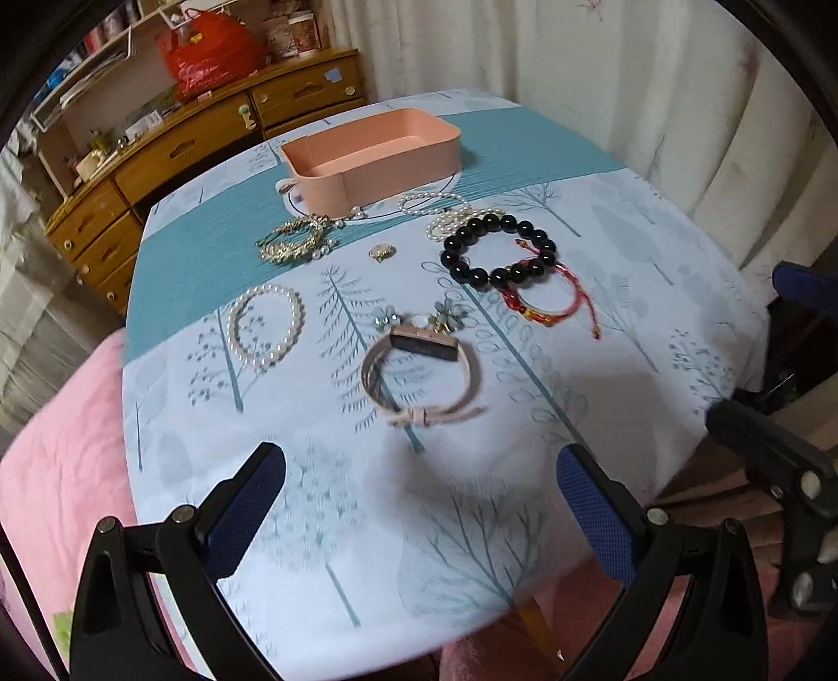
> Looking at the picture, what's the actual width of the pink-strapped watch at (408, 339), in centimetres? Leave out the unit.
7
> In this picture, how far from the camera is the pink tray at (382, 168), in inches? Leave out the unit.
10
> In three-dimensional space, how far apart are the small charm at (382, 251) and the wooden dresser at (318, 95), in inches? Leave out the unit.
35
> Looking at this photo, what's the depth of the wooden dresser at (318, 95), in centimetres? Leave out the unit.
72
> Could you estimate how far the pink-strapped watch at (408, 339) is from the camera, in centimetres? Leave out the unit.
20
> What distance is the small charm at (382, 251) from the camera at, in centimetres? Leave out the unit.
25
